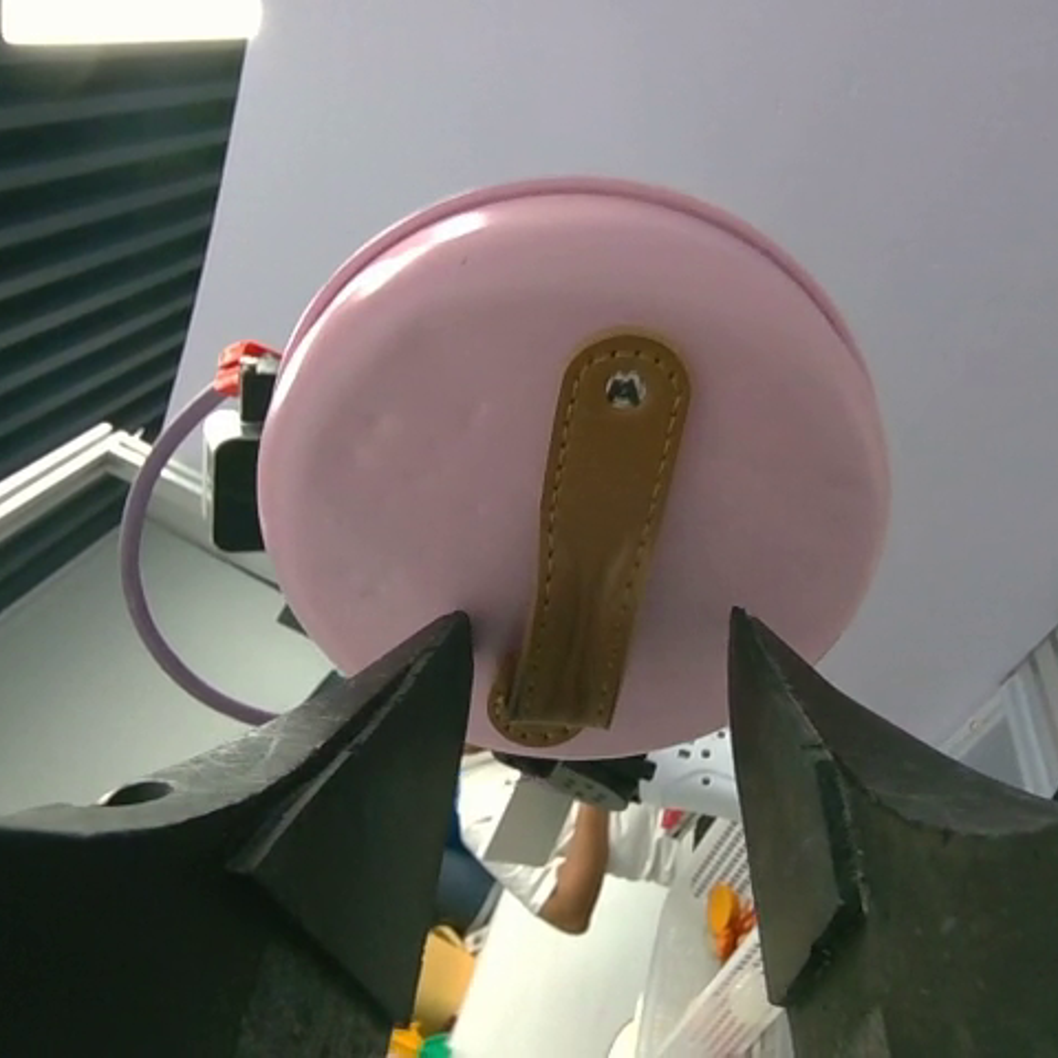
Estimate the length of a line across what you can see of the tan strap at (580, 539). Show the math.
Physical span: about 1.8 cm
Opposite edges: (541, 530), (651, 556)
Span in the image = sqrt((651 - 541)^2 + (556 - 530)^2) = 113 px
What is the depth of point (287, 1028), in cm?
7.5
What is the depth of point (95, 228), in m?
2.920
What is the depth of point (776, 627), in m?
0.153
